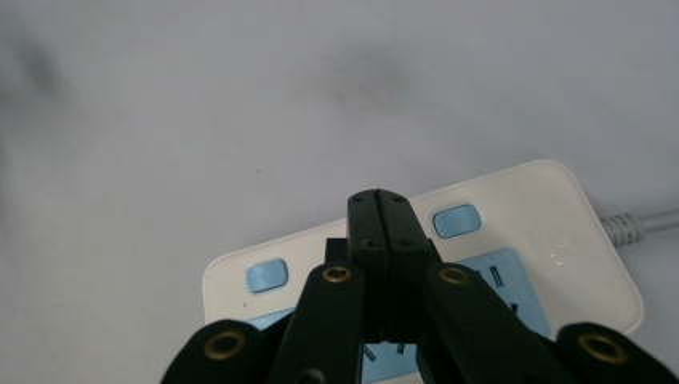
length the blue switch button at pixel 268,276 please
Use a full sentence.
The actual length of the blue switch button at pixel 268,276 is close to 1.8 centimetres.
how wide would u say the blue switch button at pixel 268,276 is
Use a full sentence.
The real width of the blue switch button at pixel 268,276 is roughly 1.2 centimetres.
